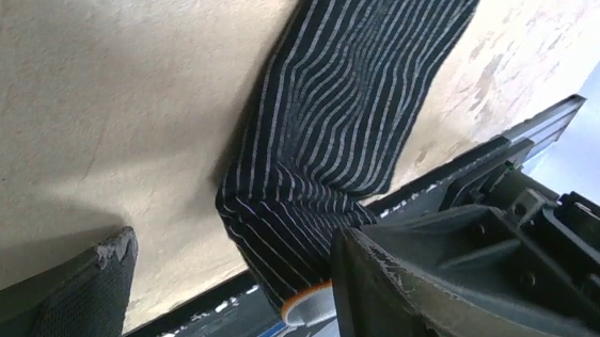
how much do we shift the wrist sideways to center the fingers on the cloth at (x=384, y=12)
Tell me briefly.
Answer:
Approximately 5.2cm right.
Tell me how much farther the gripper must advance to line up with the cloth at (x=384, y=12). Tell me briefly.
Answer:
About 7.4cm along the axis.
